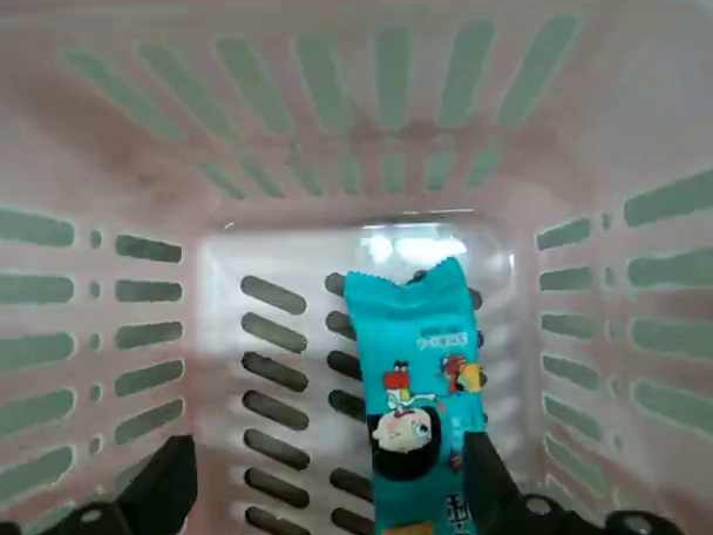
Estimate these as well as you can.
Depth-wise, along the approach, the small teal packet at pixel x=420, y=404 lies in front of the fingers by 2 cm.
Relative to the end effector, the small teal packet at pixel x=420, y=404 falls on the right.
